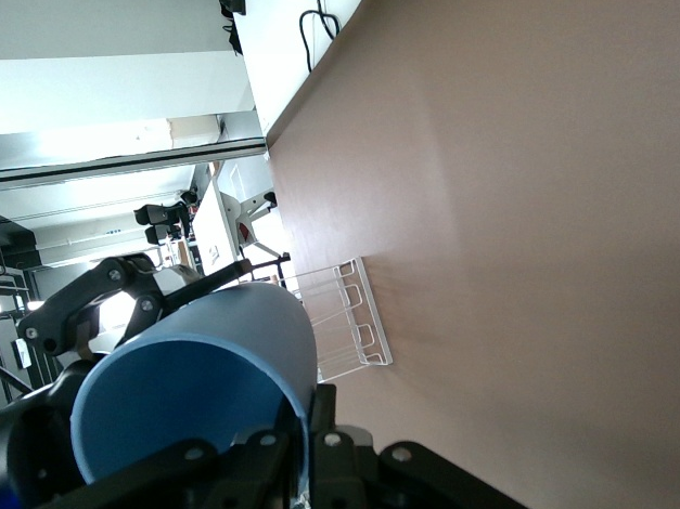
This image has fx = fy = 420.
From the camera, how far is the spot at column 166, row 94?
~108.7 in

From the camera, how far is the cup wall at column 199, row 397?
~8.1 in

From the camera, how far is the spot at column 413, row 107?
~24.0 in

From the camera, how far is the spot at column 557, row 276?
~17.8 in

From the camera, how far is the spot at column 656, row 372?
~15.0 in

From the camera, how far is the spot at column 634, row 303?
~15.2 in

